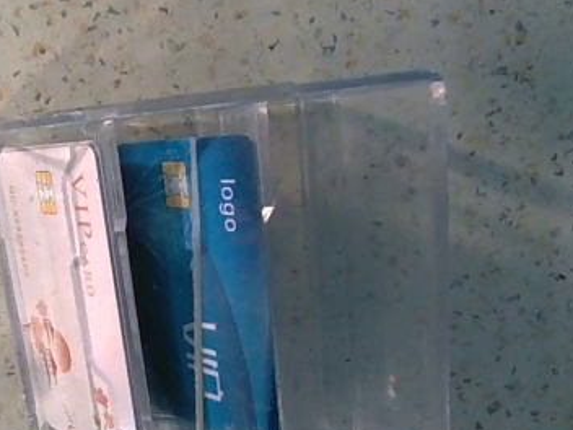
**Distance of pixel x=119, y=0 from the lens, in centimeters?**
18.0 centimeters

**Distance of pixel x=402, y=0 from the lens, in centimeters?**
18.4 centimeters

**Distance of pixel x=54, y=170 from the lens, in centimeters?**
15.4 centimeters

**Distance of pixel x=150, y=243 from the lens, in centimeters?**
15.8 centimeters

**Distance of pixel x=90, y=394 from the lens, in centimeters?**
16.5 centimeters

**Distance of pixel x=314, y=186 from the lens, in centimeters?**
19.0 centimeters

